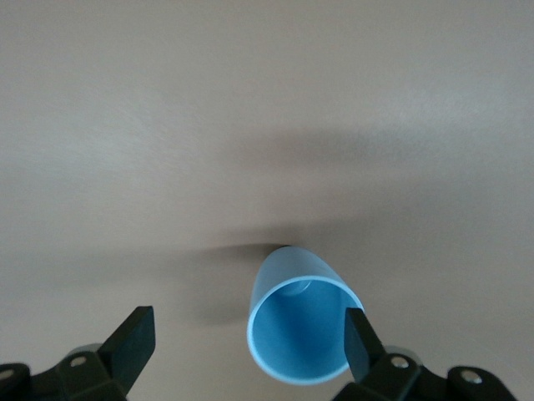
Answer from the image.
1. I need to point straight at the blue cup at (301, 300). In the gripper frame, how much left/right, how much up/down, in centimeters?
right: 4.0 cm, down: 3.9 cm
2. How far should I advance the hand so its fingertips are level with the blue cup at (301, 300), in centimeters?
approximately 13.4 cm
